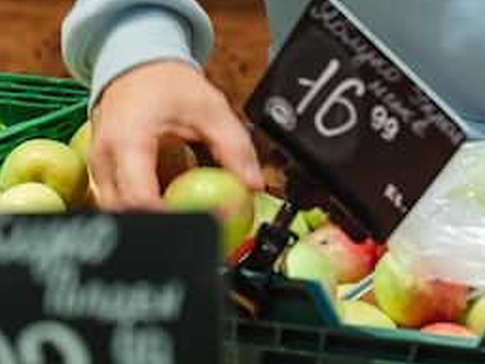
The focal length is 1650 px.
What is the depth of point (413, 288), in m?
1.398
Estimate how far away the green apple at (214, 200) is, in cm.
129.7
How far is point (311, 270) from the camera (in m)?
1.443
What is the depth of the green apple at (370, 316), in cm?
135.2
